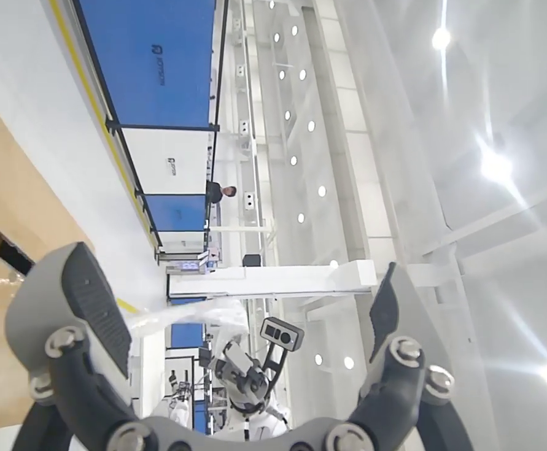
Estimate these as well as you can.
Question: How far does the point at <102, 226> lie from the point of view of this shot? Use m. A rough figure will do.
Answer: 2.6m

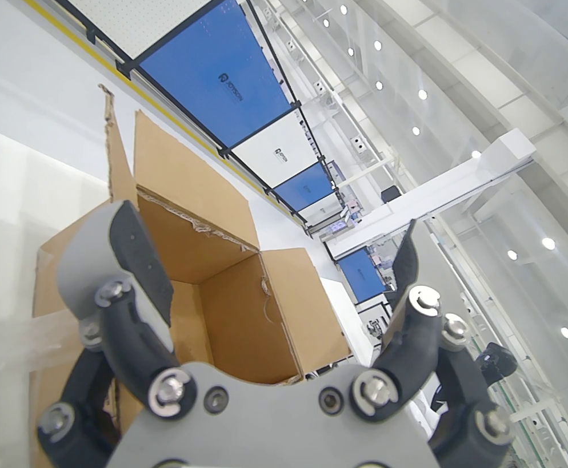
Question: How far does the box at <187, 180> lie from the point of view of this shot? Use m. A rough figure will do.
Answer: 0.4m

